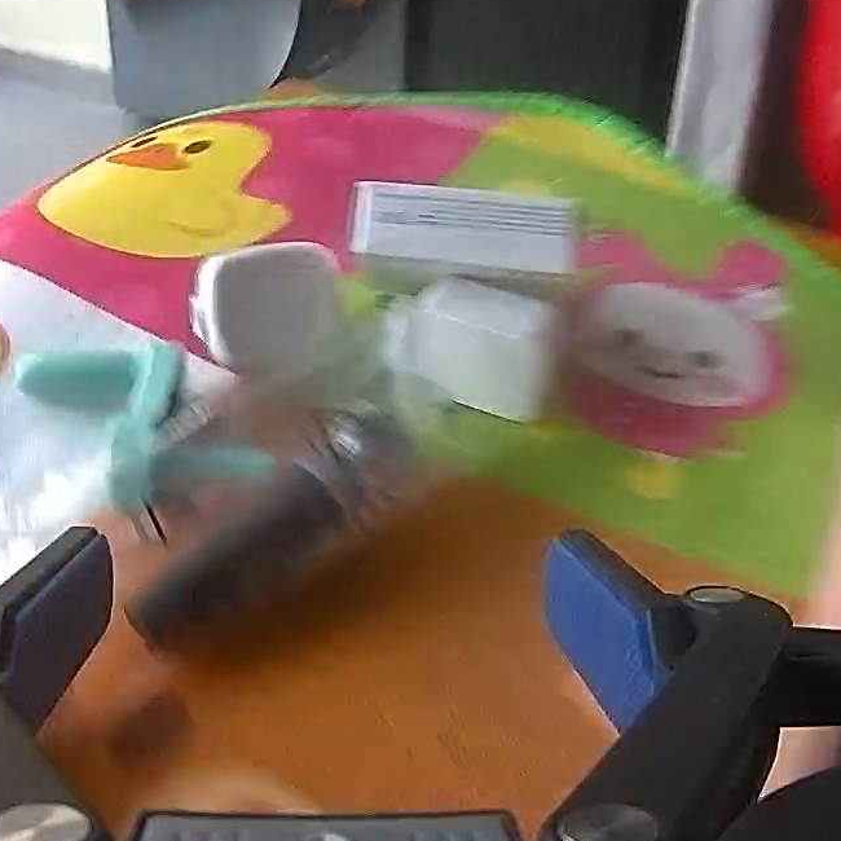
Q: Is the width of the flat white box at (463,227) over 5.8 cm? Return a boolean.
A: False
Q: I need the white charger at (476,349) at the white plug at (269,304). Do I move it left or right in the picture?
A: left
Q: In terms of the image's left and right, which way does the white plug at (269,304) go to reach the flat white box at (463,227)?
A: right
